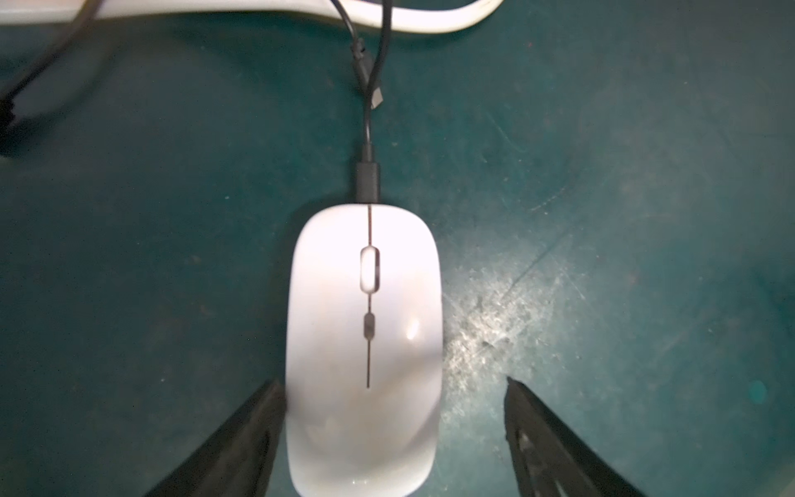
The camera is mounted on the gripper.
The three-part move needed to put the fingertips on the white wireless mouse at (x=365, y=282) is 1.0 centimetres to the left, 3.3 centimetres up and 1.8 centimetres forward.
